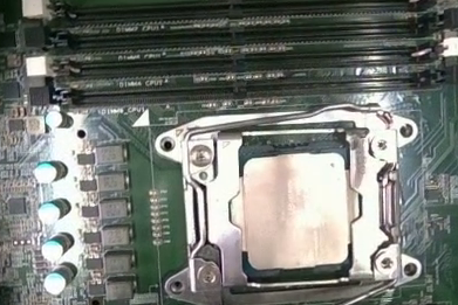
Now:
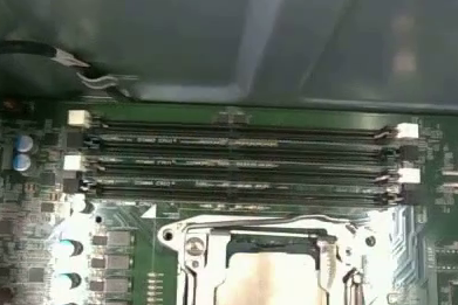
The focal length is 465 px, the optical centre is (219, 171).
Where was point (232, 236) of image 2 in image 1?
[244, 139]
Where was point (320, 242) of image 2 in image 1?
[349, 137]
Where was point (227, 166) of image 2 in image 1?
[231, 54]
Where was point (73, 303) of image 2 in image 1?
[66, 233]
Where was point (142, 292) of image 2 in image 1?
[144, 214]
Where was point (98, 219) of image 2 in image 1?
[81, 133]
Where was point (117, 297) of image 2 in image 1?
[116, 222]
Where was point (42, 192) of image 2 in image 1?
[7, 106]
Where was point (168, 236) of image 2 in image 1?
[167, 146]
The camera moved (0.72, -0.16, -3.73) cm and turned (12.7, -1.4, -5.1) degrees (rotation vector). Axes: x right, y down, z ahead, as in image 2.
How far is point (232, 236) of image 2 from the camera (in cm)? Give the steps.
In image 1: (244, 139)
Lens distortion: small
Without the rotation = (244, 139) rotated by (-12.7, 1.4, 5.1) degrees = (254, 245)
Shift in x = 254 − 232 = 22 px
Pixels from centre = 254 − 219 = 35 px
Depth = (focal length × move right − pixels from centre × move ahead) ÷ shift = (465 × 0.72 − 35 × (-3.73)) ÷ 22 = (334.8 − (-130.55)) ÷ 22 = 465.35 ÷ 22 = 21.2 cm
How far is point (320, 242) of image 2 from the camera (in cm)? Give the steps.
In image 1: (349, 137)
Lens distortion: small
Without the rotation = (349, 137) rotated by (-12.7, 1.4, 5.1) degrees = (361, 253)
Shift in x = 361 − 320 = 41 px
Pixels from centre = 361 − 219 = 142 px
Depth = (focal length × move right − pixels from centre × move ahead) ÷ shift = (465 × 0.72 − 142 × (-3.73)) ÷ 41 = (334.8 − (-529.66)) ÷ 41 = 864.46 ÷ 41 = 21.1 cm
